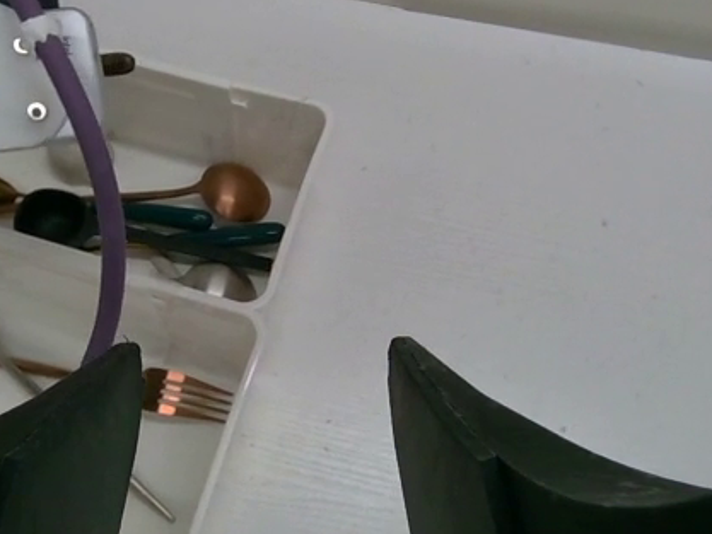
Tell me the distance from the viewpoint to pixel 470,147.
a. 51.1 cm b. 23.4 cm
a.

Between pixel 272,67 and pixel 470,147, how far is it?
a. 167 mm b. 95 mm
a.

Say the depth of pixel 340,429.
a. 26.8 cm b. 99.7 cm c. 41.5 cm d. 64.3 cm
c.

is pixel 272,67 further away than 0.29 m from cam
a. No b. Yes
b.

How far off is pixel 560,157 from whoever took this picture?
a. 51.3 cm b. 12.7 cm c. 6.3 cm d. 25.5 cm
a.

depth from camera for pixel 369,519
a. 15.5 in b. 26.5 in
a.

